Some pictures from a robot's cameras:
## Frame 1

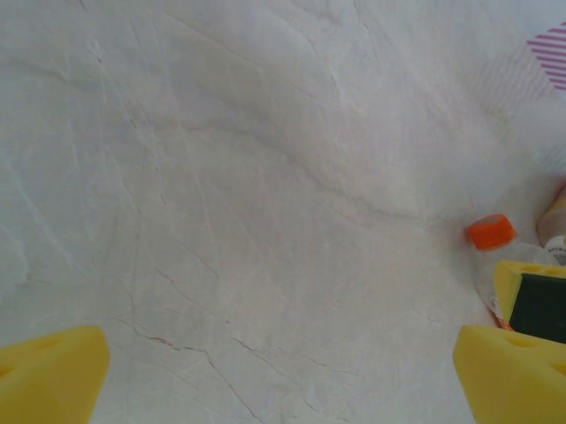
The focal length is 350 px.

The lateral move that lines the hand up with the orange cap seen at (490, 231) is 164 millimeters to the right.
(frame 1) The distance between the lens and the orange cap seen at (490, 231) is 267 millimeters.
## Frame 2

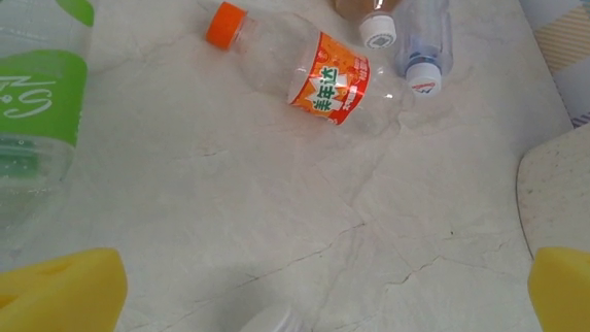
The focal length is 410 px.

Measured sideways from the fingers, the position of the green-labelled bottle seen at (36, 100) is 113 millimeters to the left.
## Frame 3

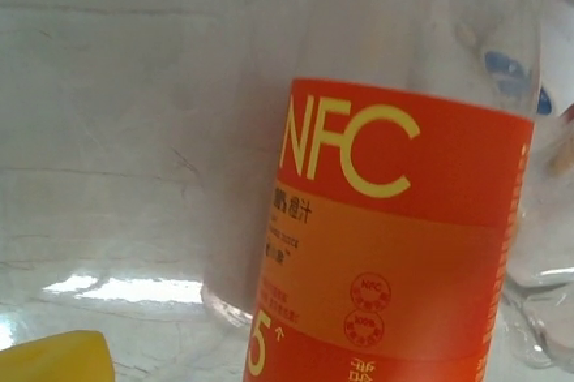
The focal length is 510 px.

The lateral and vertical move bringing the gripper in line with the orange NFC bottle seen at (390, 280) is 4 millimeters to the right and 10 millimeters up.
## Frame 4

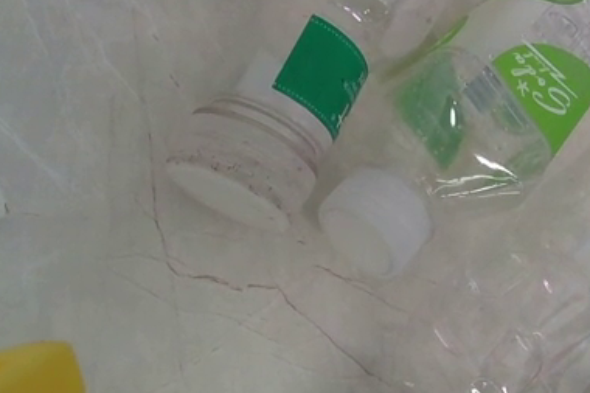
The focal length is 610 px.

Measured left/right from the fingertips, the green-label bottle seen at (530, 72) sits 50 millimeters to the right.
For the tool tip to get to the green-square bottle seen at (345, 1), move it 11 millimeters to the left, 31 millimeters up and 112 millimeters forward.
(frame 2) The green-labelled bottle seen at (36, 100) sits 157 millimeters from the camera.
